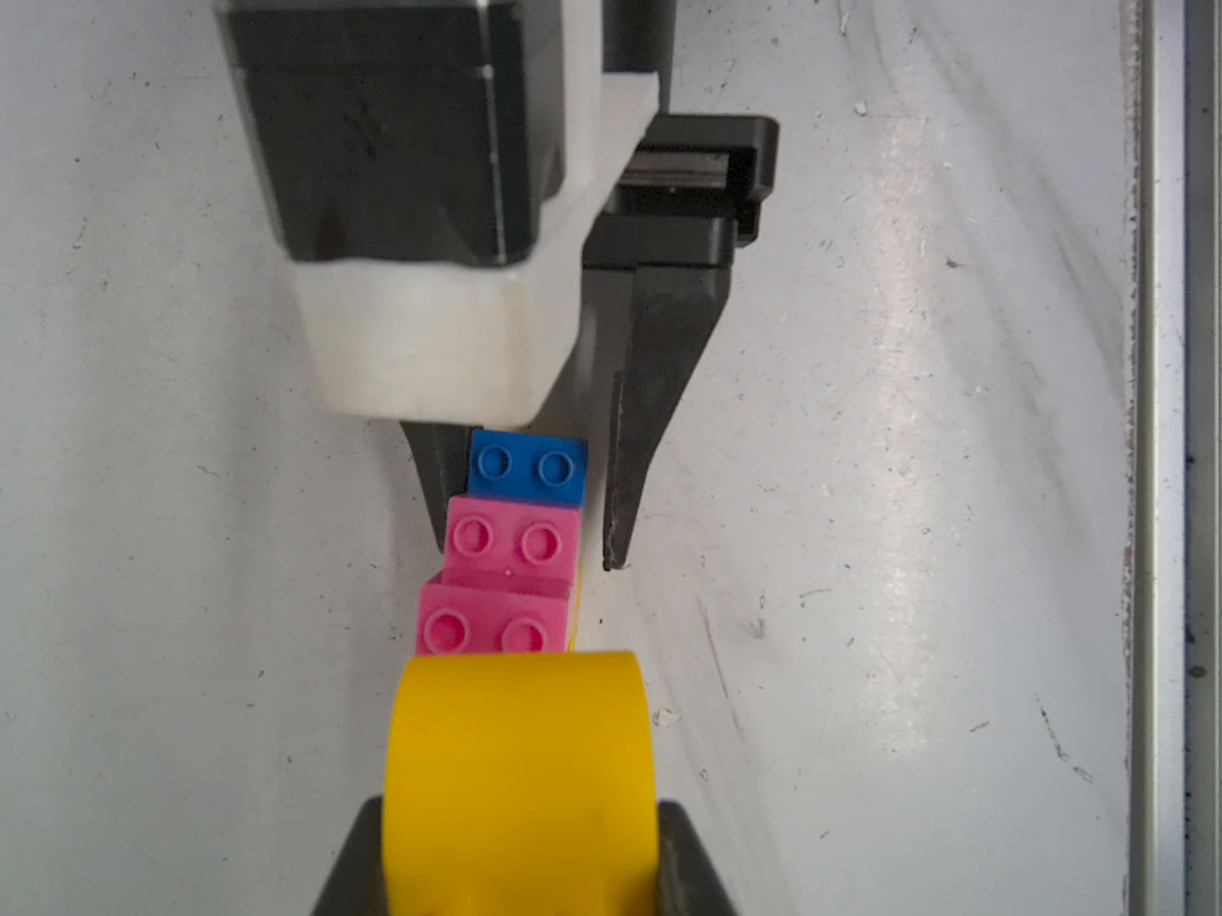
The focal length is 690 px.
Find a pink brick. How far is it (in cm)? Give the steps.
Pixel: (481, 614)
Edge pixels: (418, 613), (569, 613)
Size in the image = 569 - 418 = 151 px
True size ≈ 3.3 cm
Depth = focal length * true size / size in the image = 690 * 3.3 / 151 = 15.1 cm
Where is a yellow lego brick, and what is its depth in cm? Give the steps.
Pixel: (522, 750)
Edge pixels: (384, 853), (657, 853)
Size in the image = 657 - 384 = 273 px
True size ≈ 3.1 cm
Depth = focal length * true size / size in the image = 690 * 3.1 / 273 = 7.8 cm
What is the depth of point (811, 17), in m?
0.211
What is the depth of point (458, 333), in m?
0.080
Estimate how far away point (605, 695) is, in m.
0.086
